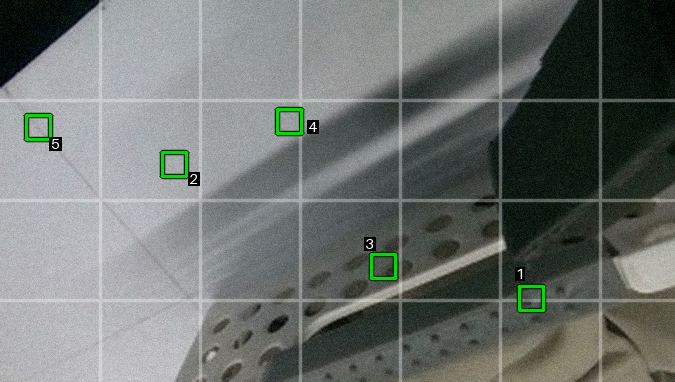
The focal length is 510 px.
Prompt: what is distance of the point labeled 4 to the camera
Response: 17.3cm

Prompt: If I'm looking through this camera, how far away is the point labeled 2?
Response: 18.1cm

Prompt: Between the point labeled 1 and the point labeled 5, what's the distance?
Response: 17.0cm

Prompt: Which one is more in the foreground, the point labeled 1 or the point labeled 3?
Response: the point labeled 1

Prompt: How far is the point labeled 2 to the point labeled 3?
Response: 8.3cm

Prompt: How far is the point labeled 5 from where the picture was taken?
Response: 17.5cm

